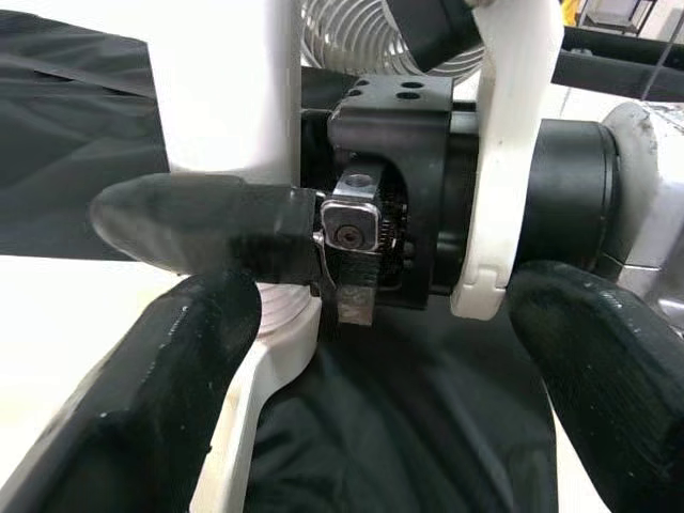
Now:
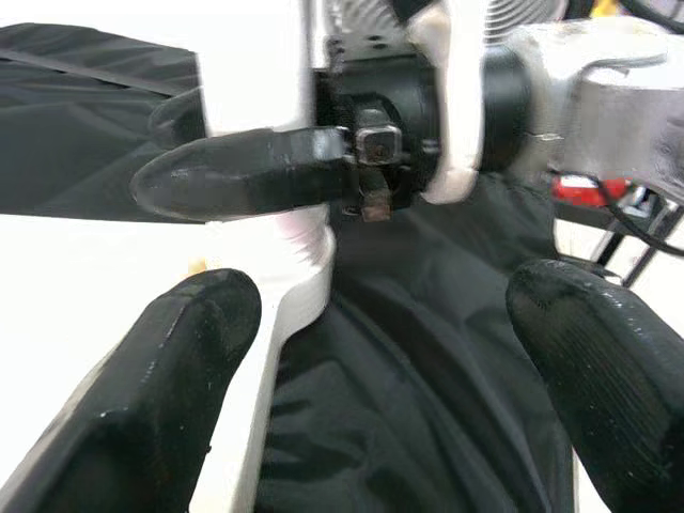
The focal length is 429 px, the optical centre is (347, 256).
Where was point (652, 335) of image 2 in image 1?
on the gripper
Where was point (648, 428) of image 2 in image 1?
on the gripper
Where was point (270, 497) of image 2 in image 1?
out of view
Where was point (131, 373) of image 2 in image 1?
on the gripper
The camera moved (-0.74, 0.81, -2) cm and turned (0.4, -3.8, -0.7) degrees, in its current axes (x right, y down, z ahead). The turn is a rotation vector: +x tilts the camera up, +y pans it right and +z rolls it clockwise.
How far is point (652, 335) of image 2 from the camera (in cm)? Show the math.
In image 1: it moves with the camera, so can't triangulate
Estimated depth ≈ 6.3 cm
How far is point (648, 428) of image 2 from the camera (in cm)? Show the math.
In image 1: it moves with the camera, so can't triangulate
Estimated depth ≈ 5.8 cm
